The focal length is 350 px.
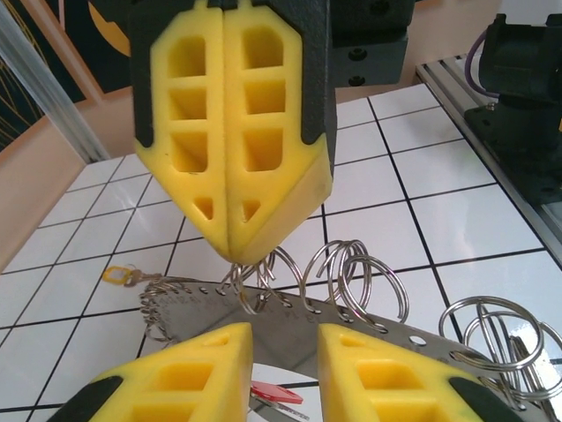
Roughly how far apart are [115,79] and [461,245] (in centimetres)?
70.1

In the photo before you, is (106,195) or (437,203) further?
(106,195)

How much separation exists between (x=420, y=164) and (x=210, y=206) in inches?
16.26

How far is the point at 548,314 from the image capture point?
0.895 feet

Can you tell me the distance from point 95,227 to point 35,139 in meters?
0.287

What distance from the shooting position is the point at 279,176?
8.6 cm

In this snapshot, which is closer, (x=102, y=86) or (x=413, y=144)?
(x=413, y=144)

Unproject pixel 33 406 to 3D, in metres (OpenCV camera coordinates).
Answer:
(-0.244, 0.192, 0.338)

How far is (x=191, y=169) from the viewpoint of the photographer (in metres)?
0.096

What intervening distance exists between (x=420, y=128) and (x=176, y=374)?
51.4 centimetres

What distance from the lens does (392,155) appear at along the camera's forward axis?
47.8 cm

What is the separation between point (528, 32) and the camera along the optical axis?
0.323 meters

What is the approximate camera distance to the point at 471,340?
0.904 feet

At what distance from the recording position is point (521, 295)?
28.9cm

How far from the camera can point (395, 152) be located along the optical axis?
483 mm

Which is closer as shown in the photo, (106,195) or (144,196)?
(144,196)

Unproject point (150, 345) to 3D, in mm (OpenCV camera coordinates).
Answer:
(-134, 138, 354)

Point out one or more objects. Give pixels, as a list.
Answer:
- keyring (152, 303)
